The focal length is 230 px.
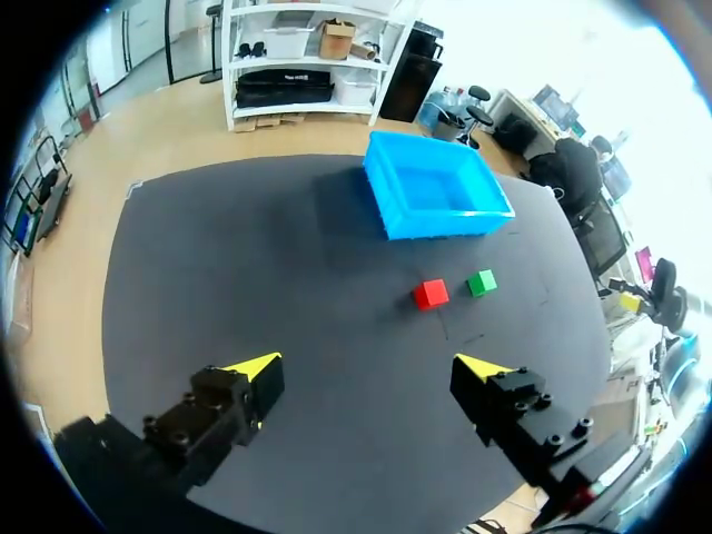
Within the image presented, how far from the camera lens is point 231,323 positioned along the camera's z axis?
230 mm

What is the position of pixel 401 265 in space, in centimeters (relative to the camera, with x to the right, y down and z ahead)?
(4.7, -0.9, 31.6)

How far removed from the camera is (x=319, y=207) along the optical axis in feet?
1.056

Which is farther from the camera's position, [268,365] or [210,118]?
[210,118]

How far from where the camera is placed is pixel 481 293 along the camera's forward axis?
0.313 metres

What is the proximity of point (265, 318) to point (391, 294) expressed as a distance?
0.156 m

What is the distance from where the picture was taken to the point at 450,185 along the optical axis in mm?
415

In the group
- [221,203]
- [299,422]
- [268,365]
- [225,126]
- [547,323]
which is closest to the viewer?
[268,365]

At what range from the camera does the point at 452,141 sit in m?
1.828

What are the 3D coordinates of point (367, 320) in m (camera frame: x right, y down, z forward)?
(0.001, 0.058, 0.274)

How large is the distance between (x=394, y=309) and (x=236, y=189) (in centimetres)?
28.6

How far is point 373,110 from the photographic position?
1.508 m

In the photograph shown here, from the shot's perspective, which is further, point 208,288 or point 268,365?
point 208,288

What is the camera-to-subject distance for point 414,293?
0.304 m

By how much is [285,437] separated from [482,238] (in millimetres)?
425

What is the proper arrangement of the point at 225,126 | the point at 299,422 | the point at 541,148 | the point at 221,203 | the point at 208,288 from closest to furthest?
the point at 299,422 < the point at 208,288 < the point at 221,203 < the point at 225,126 < the point at 541,148

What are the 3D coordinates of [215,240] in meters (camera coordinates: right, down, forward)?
(-0.198, -0.041, 0.259)

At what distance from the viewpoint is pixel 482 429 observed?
61 millimetres

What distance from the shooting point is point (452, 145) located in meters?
0.363

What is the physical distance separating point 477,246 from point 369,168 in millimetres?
225

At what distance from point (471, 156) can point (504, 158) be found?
238.7 cm

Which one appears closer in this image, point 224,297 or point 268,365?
point 268,365

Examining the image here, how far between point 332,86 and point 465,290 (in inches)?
69.96
